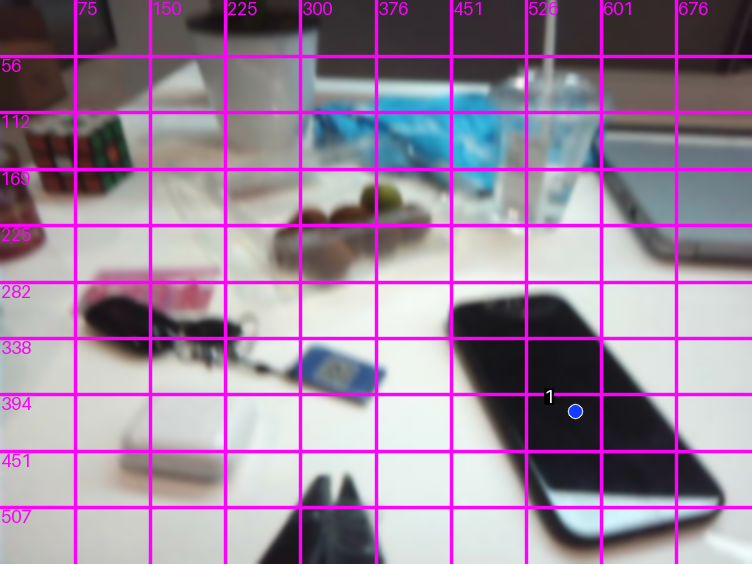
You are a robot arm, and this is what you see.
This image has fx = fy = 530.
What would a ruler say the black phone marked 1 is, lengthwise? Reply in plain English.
The length of the black phone marked 1 is about 161 mm.

